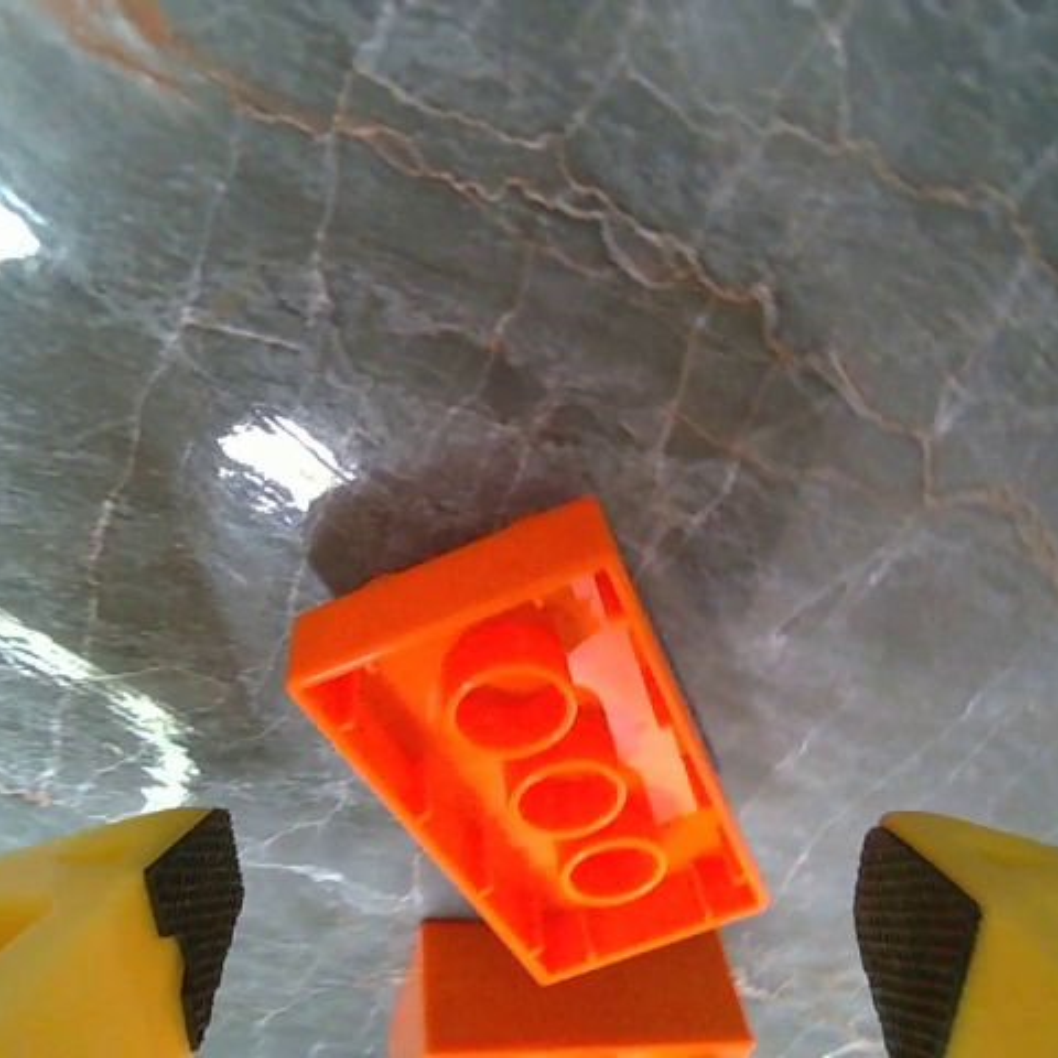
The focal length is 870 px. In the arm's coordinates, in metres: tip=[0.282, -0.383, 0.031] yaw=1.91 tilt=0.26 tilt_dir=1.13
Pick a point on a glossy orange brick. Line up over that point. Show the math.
Glossy orange brick: pixel (494, 684)
Spot straight below the gripper: (541, 826)
Offset right in the picture ≈ -0.003 m
Offset up in the picture ≈ 0.017 m
Picture right, in the arm's axes = (cos(yaw), sin(yaw)) = (cos(1.91), sin(1.91)) = (-0.333, 0.943)
Picture up, in the arm's axes = (-sin(yaw), cos(yaw)) = (-0.943, -0.333)
Move = offset right · picture right + offset up · picture up = -0.003 · (-0.333, 0.943) + 0.017 · (-0.943, -0.333) = (-0.015, -0.008) m
New position = tip + move = (0.282, -0.383) + (-0.015, -0.008) = (0.267, -0.391) m
Distance to move = √((-0.015)² + (-0.008)²) = 0.017 m
Lined up before moving (within 0.02 m)? 0.017 < 0.02, so yes
